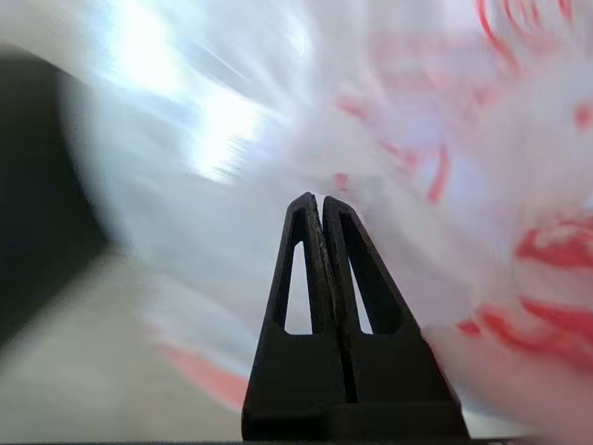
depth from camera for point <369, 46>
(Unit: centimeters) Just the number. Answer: 24.0
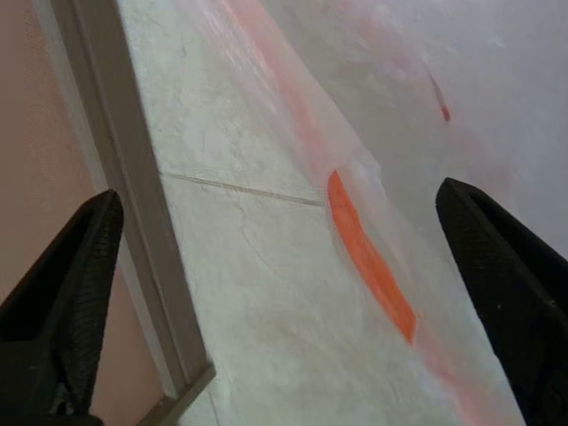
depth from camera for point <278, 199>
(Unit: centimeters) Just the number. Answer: 26.1
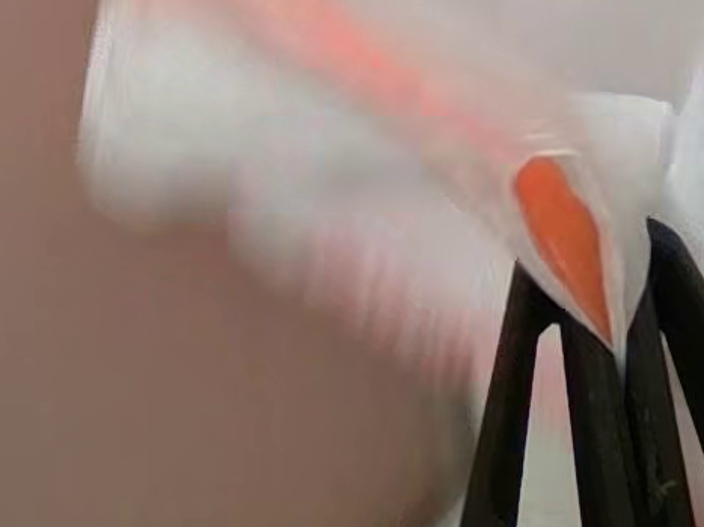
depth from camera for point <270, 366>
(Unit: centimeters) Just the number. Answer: 41.6
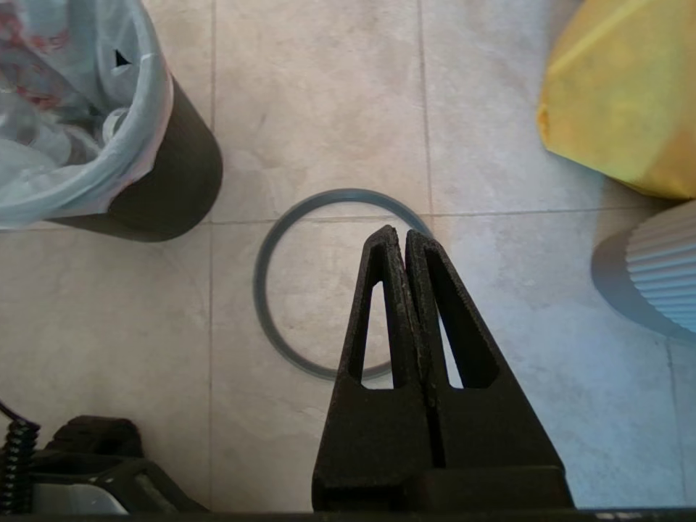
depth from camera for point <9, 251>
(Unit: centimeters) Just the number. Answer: 66.9
